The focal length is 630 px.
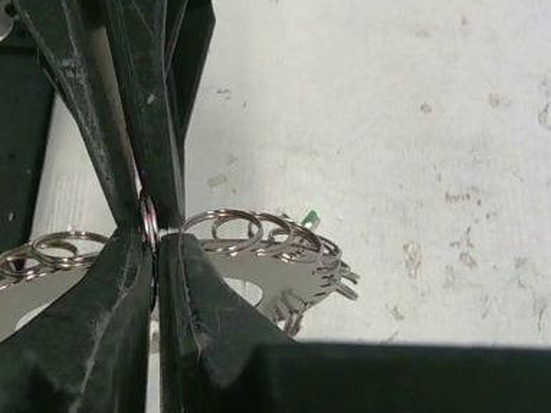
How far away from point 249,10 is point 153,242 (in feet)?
1.038

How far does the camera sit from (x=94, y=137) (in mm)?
142

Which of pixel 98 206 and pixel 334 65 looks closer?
pixel 98 206

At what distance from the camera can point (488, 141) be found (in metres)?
0.420

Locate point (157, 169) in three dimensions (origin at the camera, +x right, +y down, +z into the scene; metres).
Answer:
(-0.028, -0.009, 0.145)

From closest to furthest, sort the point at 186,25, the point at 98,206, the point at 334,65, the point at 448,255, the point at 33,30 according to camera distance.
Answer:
1. the point at 33,30
2. the point at 186,25
3. the point at 98,206
4. the point at 448,255
5. the point at 334,65

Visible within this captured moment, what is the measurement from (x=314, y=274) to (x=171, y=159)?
6.5cm

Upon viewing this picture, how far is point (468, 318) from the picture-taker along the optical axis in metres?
0.380

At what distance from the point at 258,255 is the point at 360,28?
29.8cm

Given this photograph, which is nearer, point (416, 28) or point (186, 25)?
point (186, 25)

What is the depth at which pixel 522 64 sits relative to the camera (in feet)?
1.458

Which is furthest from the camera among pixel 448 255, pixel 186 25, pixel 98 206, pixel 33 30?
pixel 448 255

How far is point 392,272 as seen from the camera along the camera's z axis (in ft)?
1.253

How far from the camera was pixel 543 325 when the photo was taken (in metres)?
0.386

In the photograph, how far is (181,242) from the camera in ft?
0.436

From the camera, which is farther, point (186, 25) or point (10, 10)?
point (10, 10)

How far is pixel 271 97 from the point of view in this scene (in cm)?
40.8

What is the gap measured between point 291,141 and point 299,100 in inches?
1.21

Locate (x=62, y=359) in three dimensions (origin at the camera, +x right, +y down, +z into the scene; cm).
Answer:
(-2.6, 1.8, 7.3)

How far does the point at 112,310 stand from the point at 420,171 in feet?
1.098

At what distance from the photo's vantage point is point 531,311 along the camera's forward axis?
1.271 feet

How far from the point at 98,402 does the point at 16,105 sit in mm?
361

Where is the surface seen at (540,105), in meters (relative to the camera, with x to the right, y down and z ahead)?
(0.169, -0.066, 0.435)
